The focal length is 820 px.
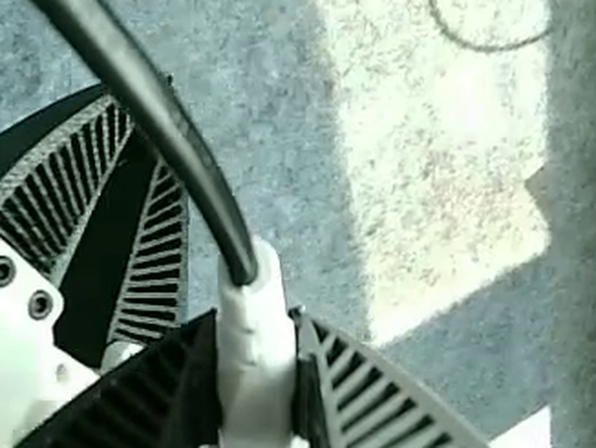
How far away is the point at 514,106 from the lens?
1.116 ft

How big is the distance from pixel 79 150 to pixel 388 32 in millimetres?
153

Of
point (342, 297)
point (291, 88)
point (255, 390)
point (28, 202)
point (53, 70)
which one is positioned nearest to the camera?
point (255, 390)

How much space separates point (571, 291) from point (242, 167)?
9.03 inches

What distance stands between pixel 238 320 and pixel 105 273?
0.242 ft

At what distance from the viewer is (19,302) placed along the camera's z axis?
13.5cm

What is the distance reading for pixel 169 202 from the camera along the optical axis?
191mm

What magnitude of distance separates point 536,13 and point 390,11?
69mm

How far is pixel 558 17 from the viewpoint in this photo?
0.33 metres

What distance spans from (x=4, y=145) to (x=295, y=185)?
15.9cm

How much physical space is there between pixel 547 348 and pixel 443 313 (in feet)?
0.32

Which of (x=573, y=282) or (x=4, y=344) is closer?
(x=4, y=344)

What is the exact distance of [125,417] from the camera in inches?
4.08

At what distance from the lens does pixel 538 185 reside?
37.7 cm

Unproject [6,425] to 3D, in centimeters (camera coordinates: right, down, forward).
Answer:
(-4.7, 3.2, 13.1)

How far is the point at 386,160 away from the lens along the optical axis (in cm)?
32.0

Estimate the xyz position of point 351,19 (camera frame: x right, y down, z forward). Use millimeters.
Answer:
(18, -69, 278)

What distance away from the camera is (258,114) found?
0.916 feet

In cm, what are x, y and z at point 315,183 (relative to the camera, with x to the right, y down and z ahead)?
(0.6, -1.5, 30.9)

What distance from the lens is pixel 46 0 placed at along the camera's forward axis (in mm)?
77

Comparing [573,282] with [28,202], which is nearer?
[28,202]

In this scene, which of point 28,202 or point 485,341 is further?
point 485,341

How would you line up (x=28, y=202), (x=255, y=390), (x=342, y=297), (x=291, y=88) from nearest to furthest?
(x=255, y=390) → (x=28, y=202) → (x=291, y=88) → (x=342, y=297)
